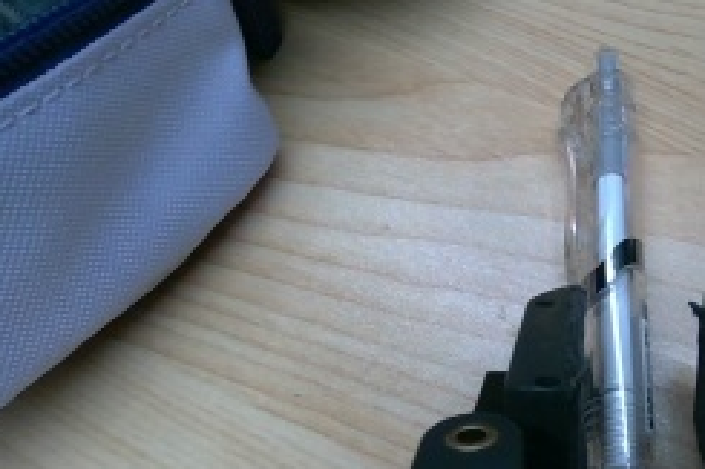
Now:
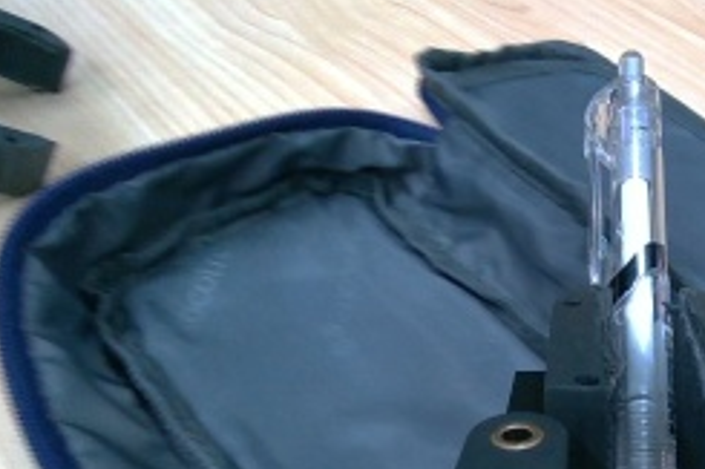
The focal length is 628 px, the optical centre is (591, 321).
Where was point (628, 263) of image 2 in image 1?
moved
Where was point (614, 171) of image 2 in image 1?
moved
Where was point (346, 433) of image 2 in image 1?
out of view
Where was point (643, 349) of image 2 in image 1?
moved
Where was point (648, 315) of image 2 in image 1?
moved
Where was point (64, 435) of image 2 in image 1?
out of view
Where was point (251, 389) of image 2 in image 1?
out of view
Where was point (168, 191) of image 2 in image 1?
out of view
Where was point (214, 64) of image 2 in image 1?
out of view
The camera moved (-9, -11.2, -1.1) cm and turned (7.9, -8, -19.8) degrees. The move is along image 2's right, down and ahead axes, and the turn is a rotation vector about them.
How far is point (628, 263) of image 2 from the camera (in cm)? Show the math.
Match in image 1: it moved, so can't triangulate
Estimated depth ≈ 10.6 cm
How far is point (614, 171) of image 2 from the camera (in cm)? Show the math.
Match in image 1: it moved, so can't triangulate
Estimated depth ≈ 12.0 cm
